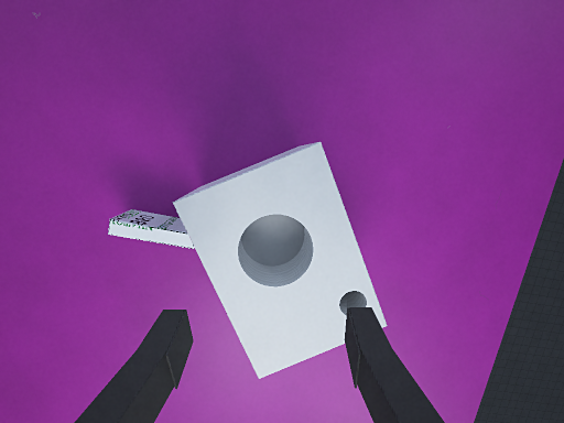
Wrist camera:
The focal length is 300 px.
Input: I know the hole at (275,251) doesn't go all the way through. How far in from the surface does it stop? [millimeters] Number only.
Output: 30
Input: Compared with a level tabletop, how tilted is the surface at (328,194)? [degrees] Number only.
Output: 0
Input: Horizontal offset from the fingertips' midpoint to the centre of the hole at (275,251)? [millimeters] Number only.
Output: 20
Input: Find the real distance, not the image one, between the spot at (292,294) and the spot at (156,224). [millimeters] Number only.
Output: 101
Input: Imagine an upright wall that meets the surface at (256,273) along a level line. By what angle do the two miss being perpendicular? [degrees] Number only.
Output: 90
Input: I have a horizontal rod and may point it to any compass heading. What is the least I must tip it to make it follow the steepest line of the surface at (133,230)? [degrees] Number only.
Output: 1
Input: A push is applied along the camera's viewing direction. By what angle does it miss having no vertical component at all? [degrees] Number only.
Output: 78
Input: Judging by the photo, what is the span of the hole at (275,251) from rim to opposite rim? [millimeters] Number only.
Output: 39
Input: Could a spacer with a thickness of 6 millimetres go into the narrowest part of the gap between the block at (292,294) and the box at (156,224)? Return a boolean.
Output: True
